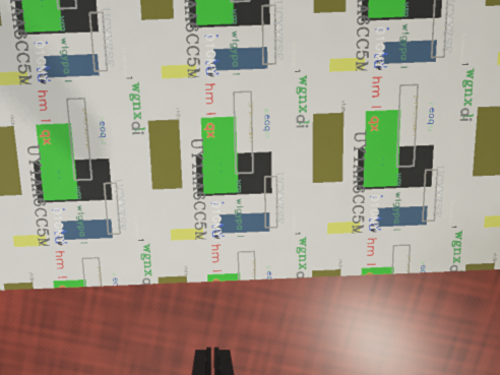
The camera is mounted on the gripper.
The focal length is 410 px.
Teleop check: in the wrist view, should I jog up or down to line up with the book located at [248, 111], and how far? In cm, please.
6.5 centimetres up

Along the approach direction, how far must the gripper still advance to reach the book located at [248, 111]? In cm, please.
6.9 centimetres

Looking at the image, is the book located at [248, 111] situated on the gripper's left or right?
Right

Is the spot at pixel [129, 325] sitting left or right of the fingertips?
Left

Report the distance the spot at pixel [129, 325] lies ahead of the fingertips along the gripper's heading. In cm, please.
8.1 centimetres

